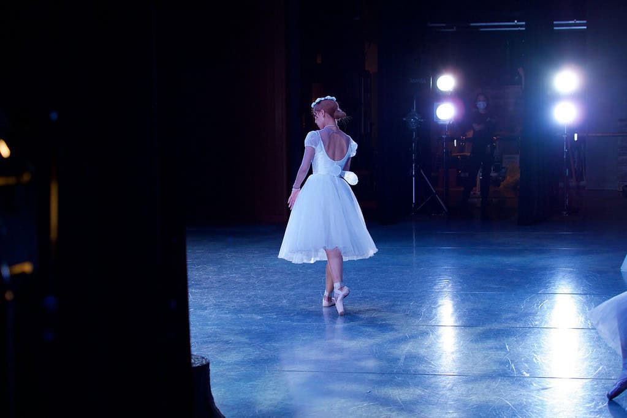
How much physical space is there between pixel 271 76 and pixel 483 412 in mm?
7781

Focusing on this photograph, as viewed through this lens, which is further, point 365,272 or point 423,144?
point 423,144

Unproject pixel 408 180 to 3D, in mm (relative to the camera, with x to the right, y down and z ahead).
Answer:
(1514, -449, 11570)

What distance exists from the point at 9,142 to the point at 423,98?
1261 centimetres

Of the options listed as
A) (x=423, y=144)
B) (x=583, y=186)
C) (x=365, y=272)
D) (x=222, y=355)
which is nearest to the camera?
(x=222, y=355)

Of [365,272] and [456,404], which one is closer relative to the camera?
[456,404]

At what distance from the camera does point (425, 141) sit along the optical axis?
12.6 metres

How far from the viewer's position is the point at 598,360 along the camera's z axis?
356cm

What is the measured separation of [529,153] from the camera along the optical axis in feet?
31.8

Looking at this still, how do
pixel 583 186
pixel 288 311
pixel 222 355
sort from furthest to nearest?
pixel 583 186 > pixel 288 311 > pixel 222 355

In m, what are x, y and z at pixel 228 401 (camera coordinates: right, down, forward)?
(-0.36, 0.81, 3.04)

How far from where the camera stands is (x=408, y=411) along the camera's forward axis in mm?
2887

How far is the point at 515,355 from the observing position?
3.67 m

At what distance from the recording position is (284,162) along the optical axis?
10102 millimetres

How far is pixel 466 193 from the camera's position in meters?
11.9

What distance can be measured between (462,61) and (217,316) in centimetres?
1475

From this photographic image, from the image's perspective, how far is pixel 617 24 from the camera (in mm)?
16719

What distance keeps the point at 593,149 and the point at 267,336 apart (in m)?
14.5

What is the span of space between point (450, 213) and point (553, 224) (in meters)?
1.93

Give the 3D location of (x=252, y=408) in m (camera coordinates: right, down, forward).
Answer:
(-0.25, 0.81, 2.96)

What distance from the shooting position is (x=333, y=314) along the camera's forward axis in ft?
15.4

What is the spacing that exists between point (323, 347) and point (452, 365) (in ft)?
2.38

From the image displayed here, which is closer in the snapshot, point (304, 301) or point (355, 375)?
point (355, 375)
